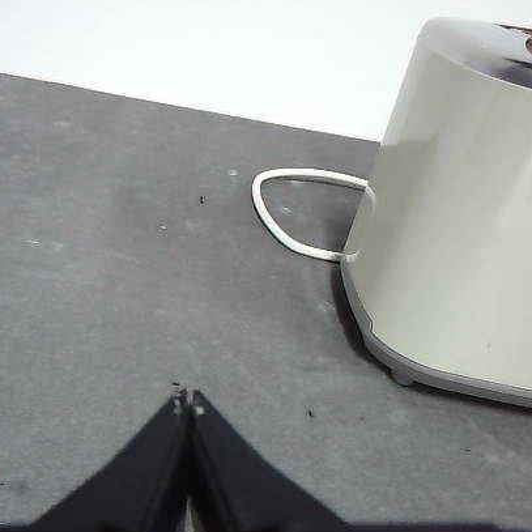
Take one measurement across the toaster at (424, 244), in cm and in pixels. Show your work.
Actual size ≈ 19.9 cm
Endpoints: (424, 26), (424, 383)
Apparent size = 383 - 26 = 357 px
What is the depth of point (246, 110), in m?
0.764
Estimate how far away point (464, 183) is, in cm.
28.0
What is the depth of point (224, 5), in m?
0.700
